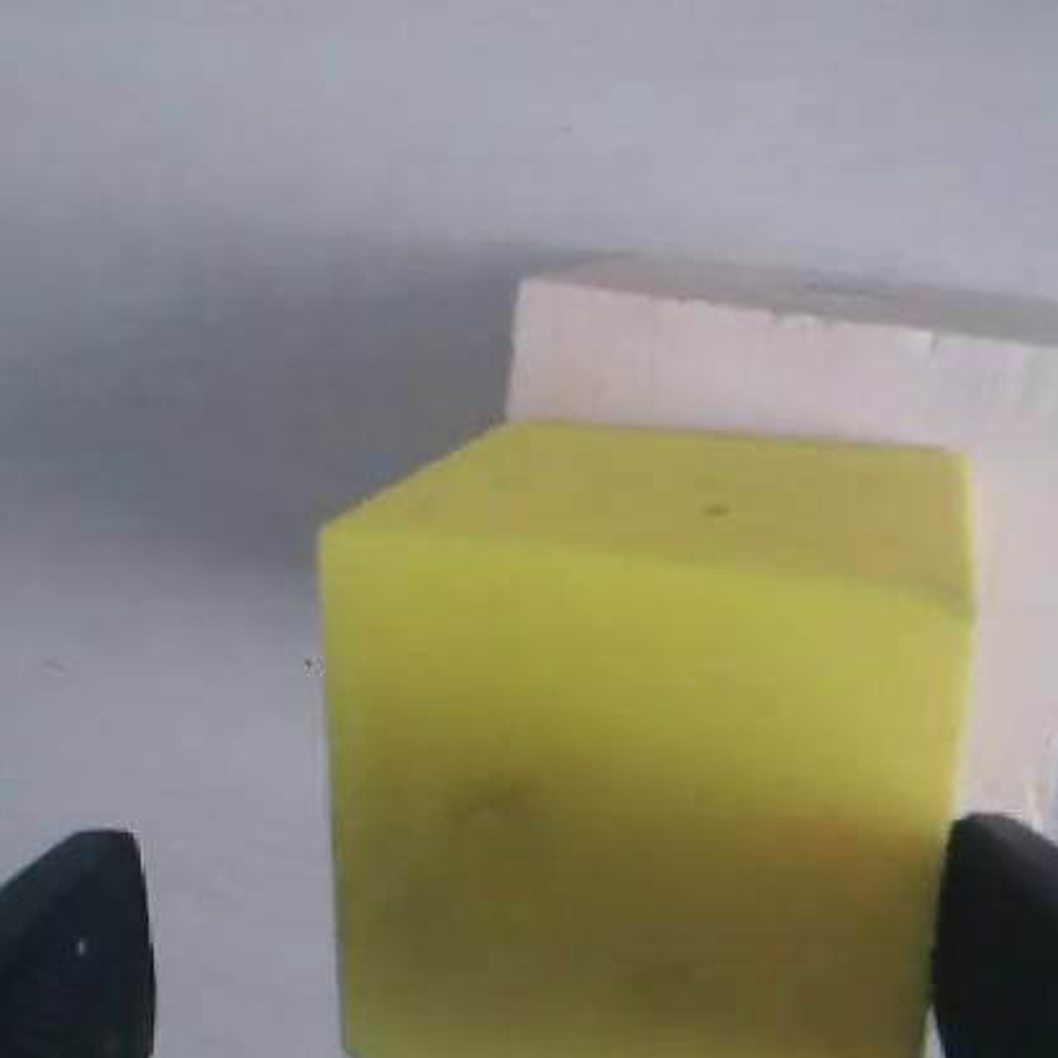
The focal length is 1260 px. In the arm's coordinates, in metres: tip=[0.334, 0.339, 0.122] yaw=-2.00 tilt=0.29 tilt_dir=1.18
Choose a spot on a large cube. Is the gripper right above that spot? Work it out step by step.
Large cube: pixel (992, 485)
Where the gripper would land: (559, 879)
Error right in the picture ≈ 0.040 m
Error up in the picture ≈ 0.028 m
Picture right, in the arm's axes = (cos(yaw), sin(yaw)) = (cos(-2.00), sin(-2.00)) = (-0.416, -0.909)
Picture up, in the arm's axes = (-sin(yaw), cos(yaw)) = (0.909, -0.416)
Move = error right · picture right + error up · picture up = 0.040 · (-0.416, -0.909) + 0.028 · (0.909, -0.416) = (0.009, -0.048) m
New position = tip + move = (0.334, 0.339) + (0.009, -0.048) = (0.343, 0.291) m
Length of the move = √(0.009² + (-0.048)²) = 0.049 m
Lined up (within 0.02 m)? 0.049 ≥ 0.02, so no
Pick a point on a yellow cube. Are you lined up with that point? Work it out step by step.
Yellow cube: pixel (649, 795)
Where the gripper would land: (559, 879)
Error right in the picture ≈ 0.008 m
Error up in the picture ≈ 0.011 m
Picture right, in the arm's axes = (cos(yaw), sin(yaw)) = (cos(-2.00), sin(-2.00)) = (-0.416, -0.909)
Picture up, in the arm's axes = (-sin(yaw), cos(yaw)) = (0.909, -0.416)
Move = error right · picture right + error up · picture up = 0.008 · (-0.416, -0.909) + 0.011 · (0.909, -0.416) = (0.007, -0.012) m
New position = tip + move = (0.334, 0.339) + (0.007, -0.012) = (0.341, 0.327) m
Length of the move = √(0.007² + (-0.012)²) = 0.014 m
Lined up (within 0.02 m)? 0.014 < 0.02, so yes
